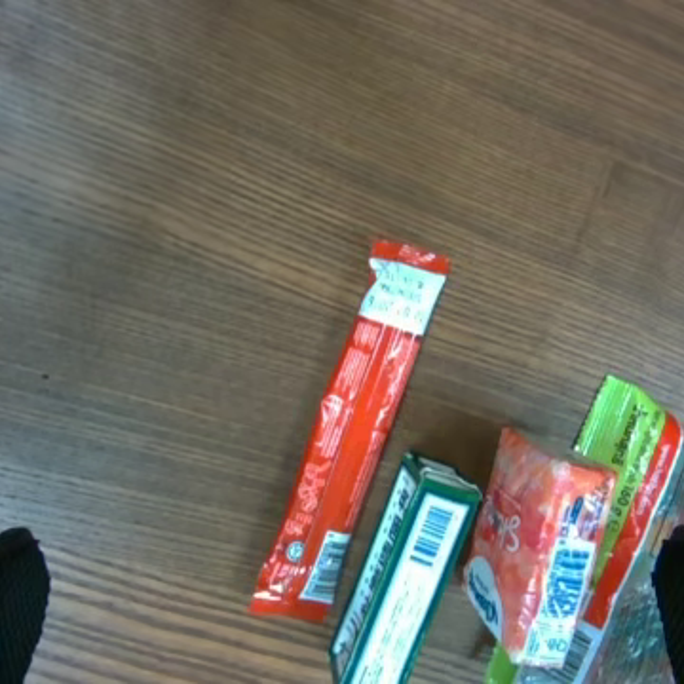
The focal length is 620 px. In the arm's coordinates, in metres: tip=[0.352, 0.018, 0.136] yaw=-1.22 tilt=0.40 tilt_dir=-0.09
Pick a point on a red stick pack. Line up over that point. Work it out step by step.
Red stick pack: pixel (356, 456)
Where the gripper would land: (285, 394)
Offset right in the image ~ 0.027 m
Offset up in the image ~ -0.024 m
Image right, in the arm's axes = (cos(yaw), sin(yaw)) = (cos(-1.22), sin(-1.22)) = (0.344, -0.939)
Image up, in the arm's axes = (-sin(yaw), cos(yaw)) = (0.939, 0.344)
Move = offset right * image right + offset up * image up = 0.027 * (0.344, -0.939) + (-0.024) * (0.939, 0.344) = (-0.013, -0.034) m
Goal = tip + move = (0.352, 0.018) + (-0.013, -0.034) = (0.339, -0.016) m
Distance to move = sqrt((-0.013)**2 + (-0.034)**2) = 0.036 m
Already lined up (within 0.02 m)? 0.036 >= 0.02, so no
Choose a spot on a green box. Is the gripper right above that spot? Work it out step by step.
Green box: pixel (401, 569)
Where the gripper would land: (285, 394)
Offset right in the image ~ 0.040 m
Offset up in the image ~ -0.060 m
Image right, in the arm's axes = (cos(yaw), sin(yaw)) = (cos(-1.22), sin(-1.22)) = (0.344, -0.939)
Image up, in the arm's axes = (-sin(yaw), cos(yaw)) = (0.939, 0.344)
Move = offset right * image right + offset up * image up = 0.040 * (0.344, -0.939) + (-0.060) * (0.939, 0.344) = (-0.043, -0.058) m
Goal = tip + move = (0.352, 0.018) + (-0.043, -0.058) = (0.309, -0.040) m
Distance to move = sqrt((-0.043)**2 + (-0.058)**2) = 0.072 m
Lined up (within 0.02 m)? 0.072 >= 0.02, so no
